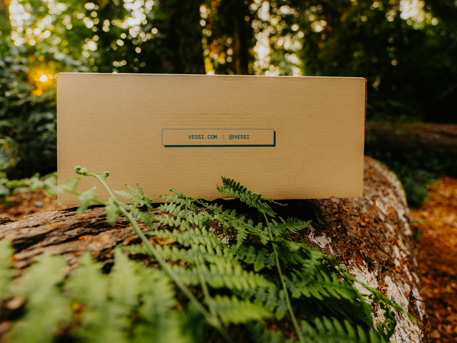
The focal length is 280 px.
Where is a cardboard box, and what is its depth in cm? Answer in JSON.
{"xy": [214, 133], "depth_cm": 29.7}
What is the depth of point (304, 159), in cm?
30.8
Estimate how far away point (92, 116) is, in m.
0.28
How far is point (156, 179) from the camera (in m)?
0.30
